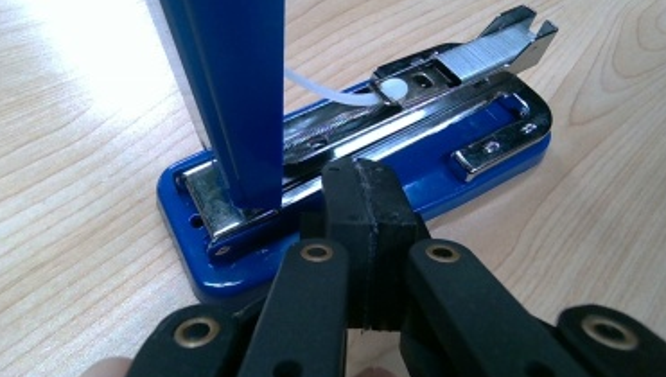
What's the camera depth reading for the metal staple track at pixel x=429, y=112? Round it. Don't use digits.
Twelve centimetres

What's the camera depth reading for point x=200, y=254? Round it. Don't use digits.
Ten centimetres

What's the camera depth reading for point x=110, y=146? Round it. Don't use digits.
Thirteen centimetres

